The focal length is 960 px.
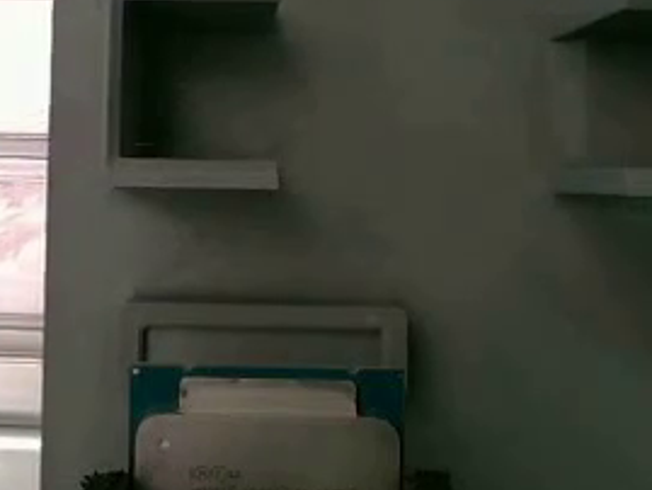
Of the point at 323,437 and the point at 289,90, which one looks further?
the point at 289,90

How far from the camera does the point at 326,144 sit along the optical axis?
0.206 meters

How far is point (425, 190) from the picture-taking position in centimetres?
20.9

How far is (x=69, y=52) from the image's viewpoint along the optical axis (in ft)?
0.655

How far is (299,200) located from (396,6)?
47 millimetres

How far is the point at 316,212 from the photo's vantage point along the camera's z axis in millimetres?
207

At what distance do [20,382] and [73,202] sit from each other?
0.138 ft

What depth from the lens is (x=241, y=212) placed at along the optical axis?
206 millimetres

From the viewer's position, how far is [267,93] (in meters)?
0.204

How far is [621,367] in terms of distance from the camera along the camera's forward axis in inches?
8.52

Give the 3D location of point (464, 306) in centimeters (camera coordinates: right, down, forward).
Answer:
(2.9, 1.3, 21.2)

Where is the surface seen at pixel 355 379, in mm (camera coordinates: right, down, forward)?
(4, 22, 166)

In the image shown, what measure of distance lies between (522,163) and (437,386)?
51mm

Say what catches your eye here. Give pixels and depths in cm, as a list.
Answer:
- grey fixture [454, 238]: 21.0 cm

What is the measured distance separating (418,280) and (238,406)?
0.065 metres

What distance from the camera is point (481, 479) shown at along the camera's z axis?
0.706 ft
